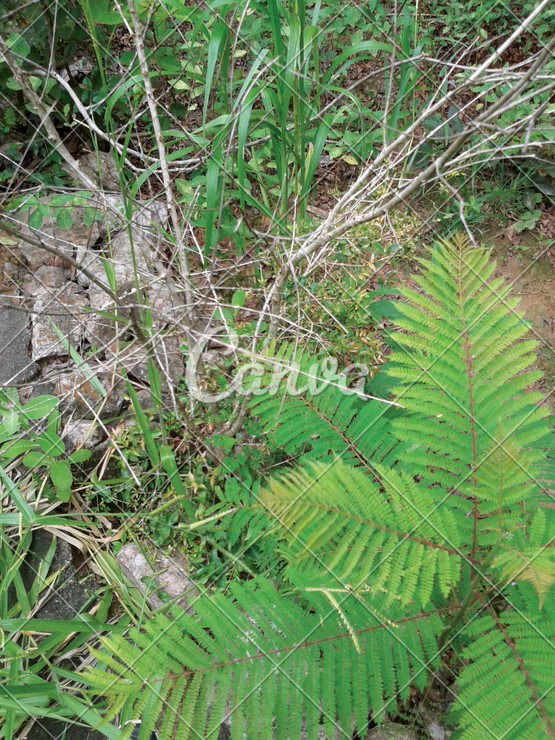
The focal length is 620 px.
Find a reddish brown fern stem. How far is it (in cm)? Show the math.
Location: (472, 420)
Endpoints: (460, 245), (472, 576)
Size in pixels = sqrt((472 - 460)^2 + (576 - 245)^2) = 331 px
Actual size ≈ 44.5 cm
Distance = focal length * actual size / size in pixels = 620 * 44.5 / 331 = 83.4 cm
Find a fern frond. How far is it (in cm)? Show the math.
Location: (364, 531)
Endpoints: (261, 494), (459, 564)
Size in pixels = sqrt((459 - 261)^2 + (564 - 494)^2) = 210 px
Actual size ≈ 24.7 cm
Distance = focal length * actual size / size in pixels = 620 * 24.7 / 210 = 72.9 cm
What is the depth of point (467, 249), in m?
0.870
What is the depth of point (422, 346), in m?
0.864
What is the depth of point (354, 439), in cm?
99.2
